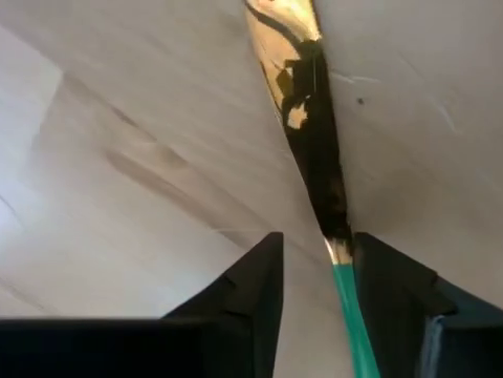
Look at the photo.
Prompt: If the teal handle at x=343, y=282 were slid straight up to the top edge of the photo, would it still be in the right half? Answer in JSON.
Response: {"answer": "yes"}

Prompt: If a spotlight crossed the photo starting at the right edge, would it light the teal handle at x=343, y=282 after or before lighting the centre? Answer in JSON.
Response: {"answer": "before"}

